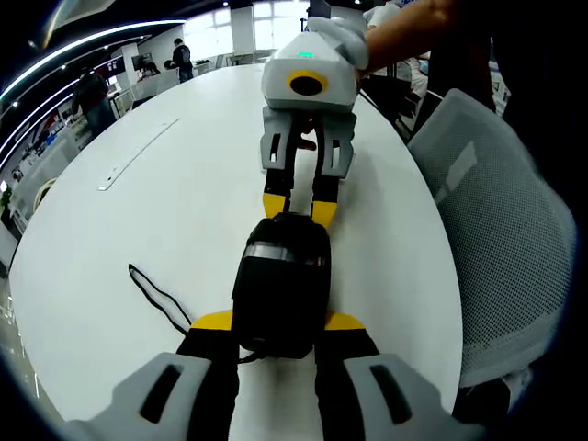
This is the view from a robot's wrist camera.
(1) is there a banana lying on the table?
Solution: no, there isn't
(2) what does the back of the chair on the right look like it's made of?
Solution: it looks like it's made of grey mesh.
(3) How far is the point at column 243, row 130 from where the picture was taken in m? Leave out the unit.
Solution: 0.346
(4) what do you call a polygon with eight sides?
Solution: a polygon with eight sides is called an octagon.
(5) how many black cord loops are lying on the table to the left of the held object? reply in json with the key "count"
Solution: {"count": 1}
